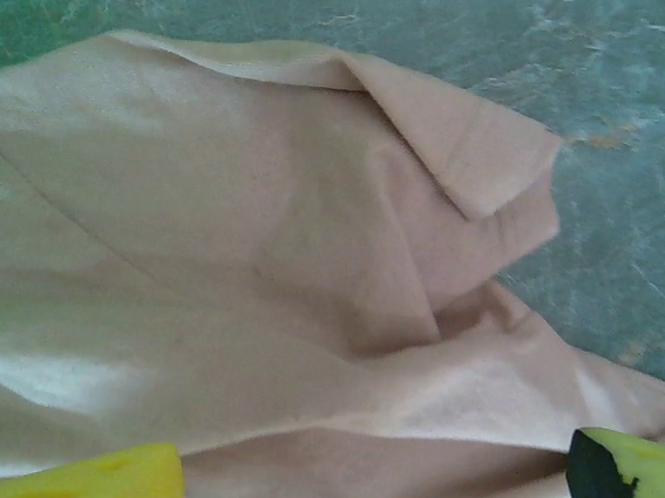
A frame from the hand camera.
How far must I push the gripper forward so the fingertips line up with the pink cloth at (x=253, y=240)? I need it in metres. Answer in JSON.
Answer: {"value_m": 0.080}
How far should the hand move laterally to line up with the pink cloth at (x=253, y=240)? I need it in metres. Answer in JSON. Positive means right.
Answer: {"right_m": -0.041}
